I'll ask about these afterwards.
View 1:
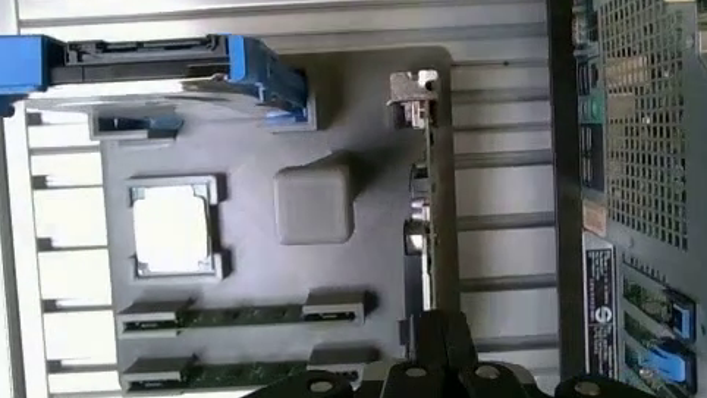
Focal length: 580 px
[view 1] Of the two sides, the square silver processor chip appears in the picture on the left.
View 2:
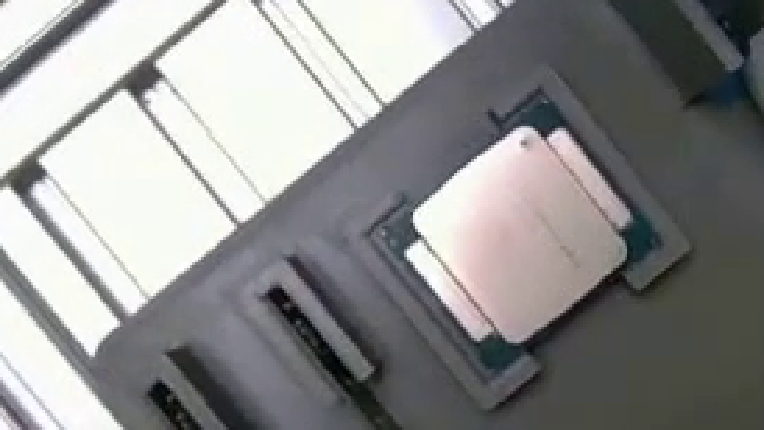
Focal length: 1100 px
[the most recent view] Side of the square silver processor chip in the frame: right.
